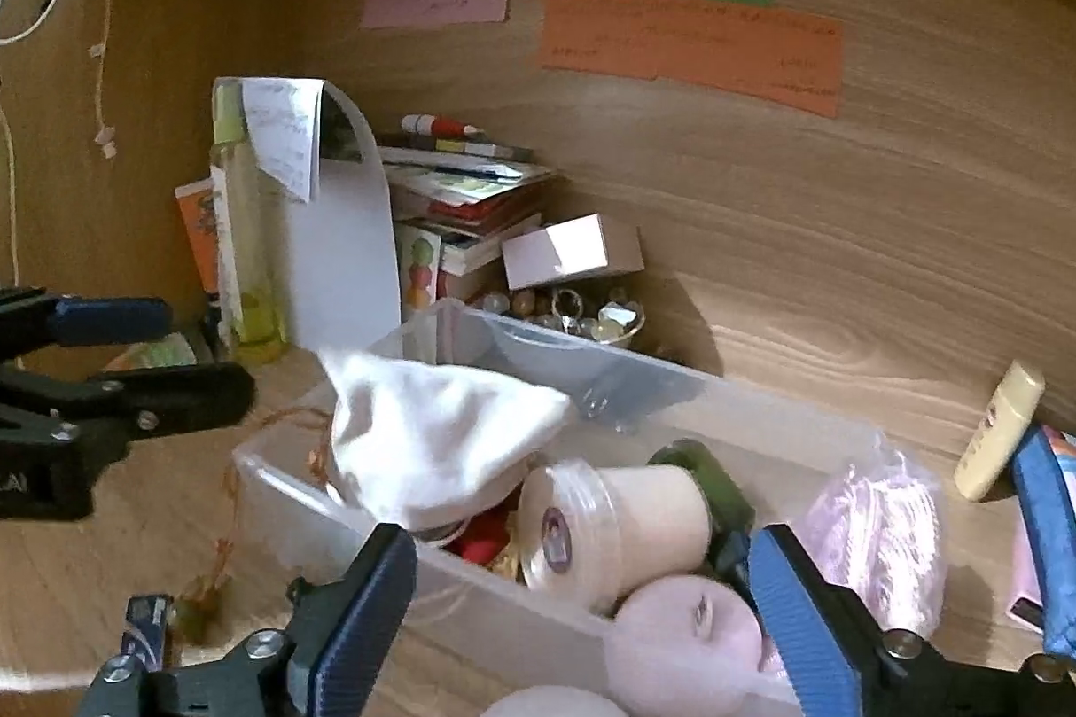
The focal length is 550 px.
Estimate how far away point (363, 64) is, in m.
0.389
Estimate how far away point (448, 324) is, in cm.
31.3
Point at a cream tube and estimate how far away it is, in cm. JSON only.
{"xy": [1001, 427], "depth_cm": 27.6}
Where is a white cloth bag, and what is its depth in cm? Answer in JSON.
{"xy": [430, 432], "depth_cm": 20.7}
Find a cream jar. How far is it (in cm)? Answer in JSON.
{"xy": [616, 525], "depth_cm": 20.7}
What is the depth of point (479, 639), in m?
0.193
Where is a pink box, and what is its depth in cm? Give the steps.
Pixel: (572, 250)
Edge pixels: (567, 221), (576, 280)
Size in the image = √((576 - 567)² + (280 - 221)²) = 60 px
Physical size ≈ 3.7 cm
Depth = focal length · physical size / size in the image = 550 · 3.7 / 60 = 33.9 cm
